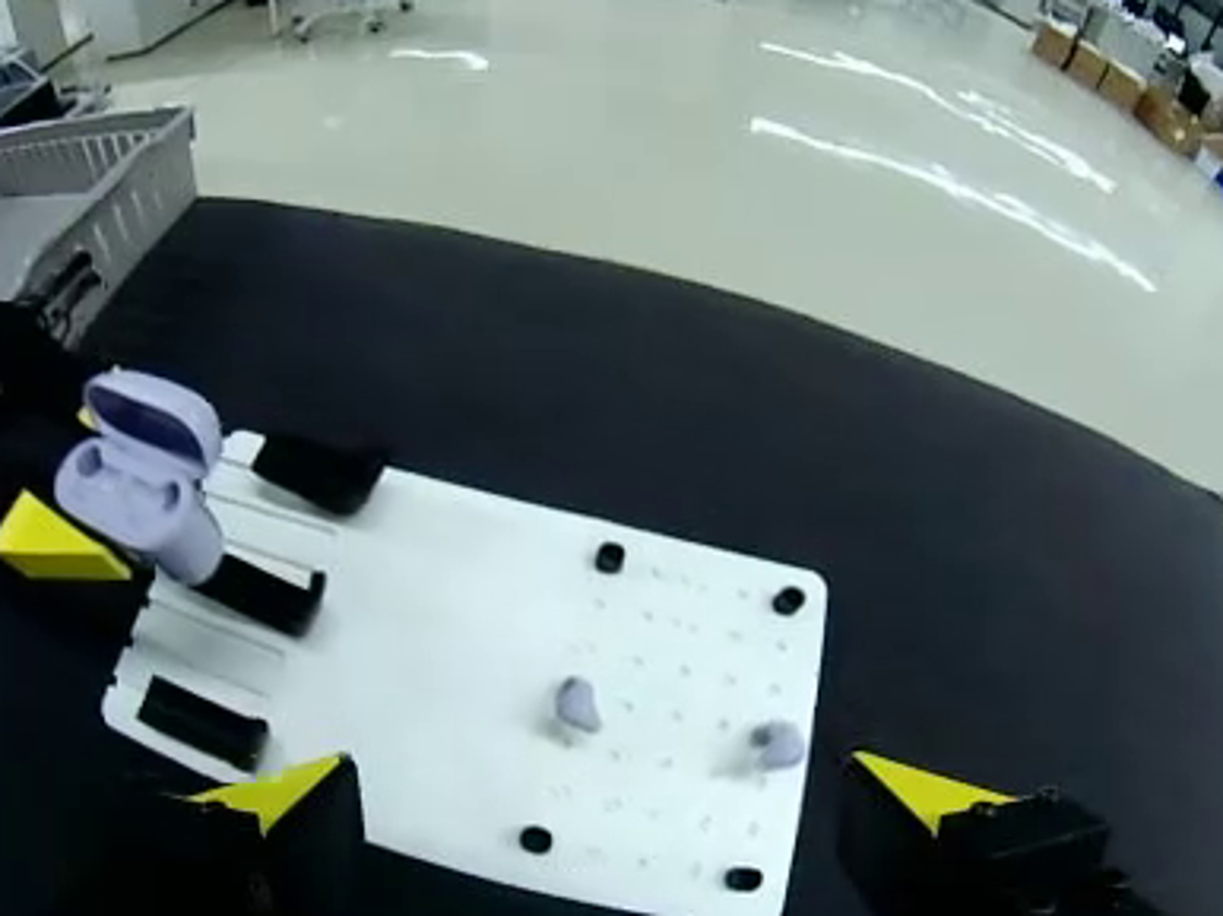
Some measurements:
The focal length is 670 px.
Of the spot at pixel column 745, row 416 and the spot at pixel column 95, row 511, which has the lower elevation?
The spot at pixel column 745, row 416 is lower.
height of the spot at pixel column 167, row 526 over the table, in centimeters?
Its height is 13.4 cm.
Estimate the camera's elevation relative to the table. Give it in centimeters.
It's 26.5 cm up.
